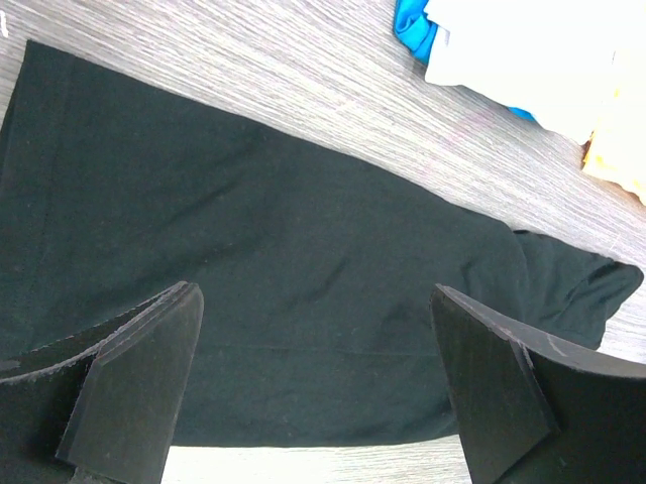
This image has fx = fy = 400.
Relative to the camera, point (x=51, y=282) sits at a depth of 8in.
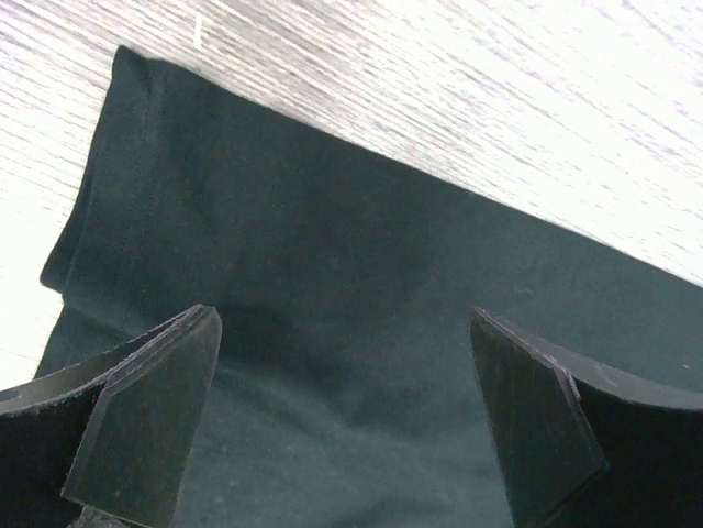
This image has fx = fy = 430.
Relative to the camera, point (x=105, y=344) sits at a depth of 6in.
